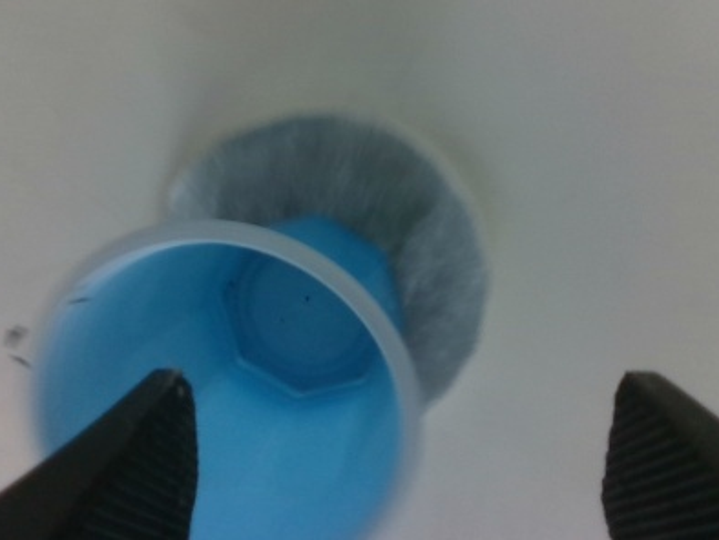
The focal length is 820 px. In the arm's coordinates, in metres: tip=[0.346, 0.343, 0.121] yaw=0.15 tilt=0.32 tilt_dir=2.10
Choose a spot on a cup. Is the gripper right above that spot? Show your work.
Cup: at (230, 362)
Spot straight below the gripper: (424, 324)
Error right in the image ≈ -0.051 m
Error up in the image ≈ -0.011 m
Image right, in the arm's axes = (cos(yaw), sin(yaw)) = (cos(0.15), sin(0.15)) = (0.989, 0.149)
Image up, in the arm's axes = (-sin(yaw), cos(yaw)) = (-0.149, 0.989)
Move = error right · image right + error up · image up = -0.051 · (0.989, 0.149) + (-0.011) · (-0.149, 0.989) = (-0.049, -0.018) m
Target = tip + move = (0.346, 0.343) + (-0.049, -0.018) = (0.297, 0.325) m
Length of the move = √((-0.049)² + (-0.018)²) = 0.052 m
Lined up (within 0.02 m)? 0.052 ≥ 0.02, so no
